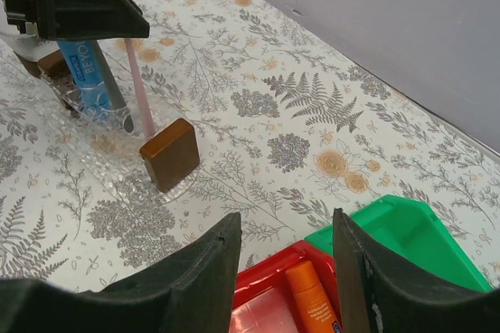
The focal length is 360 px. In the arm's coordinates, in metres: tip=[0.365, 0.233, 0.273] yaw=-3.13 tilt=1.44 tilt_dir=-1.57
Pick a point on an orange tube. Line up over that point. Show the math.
Orange tube: pixel (316, 311)
Going straight down, the gripper lands at: (258, 324)
Gap right in the image ~ 0.052 m
Gap up in the image ~ 0.005 m
Image right, in the arm's axes = (cos(yaw), sin(yaw)) = (cos(-3.13), sin(-3.13)) = (-1.000, -0.012)
Image up, in the arm's axes = (-sin(yaw), cos(yaw)) = (0.012, -1.000)
Move = gap right * image right + gap up * image up = 0.052 * (-1.000, -0.012) + 0.005 * (0.012, -1.000) = (-0.052, -0.006) m
Target = tip + move = (0.365, 0.233) + (-0.052, -0.006) = (0.313, 0.227) m
Length of the move = sqrt((-0.052)**2 + (-0.006)**2) = 0.052 m
Lined up before the move (within 0.02 m)? 0.052 >= 0.02, so no
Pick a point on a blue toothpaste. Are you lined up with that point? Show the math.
Blue toothpaste: pixel (79, 55)
Going straight down, the gripper lands at: (258, 324)
Gap right in the image ~ -0.205 m
Gap up in the image ~ 0.236 m
Image right, in the arm's axes = (cos(yaw), sin(yaw)) = (cos(-3.13), sin(-3.13)) = (-1.000, -0.012)
Image up, in the arm's axes = (-sin(yaw), cos(yaw)) = (0.012, -1.000)
Move = gap right * image right + gap up * image up = -0.205 * (-1.000, -0.012) + 0.236 * (0.012, -1.000) = (0.208, -0.234) m
Target = tip + move = (0.365, 0.233) + (0.208, -0.234) = (0.573, -0.001) m
Length of the move = sqrt(0.208**2 + (-0.234)**2) = 0.313 m
Lined up (within 0.02 m)? 0.313 >= 0.02, so no
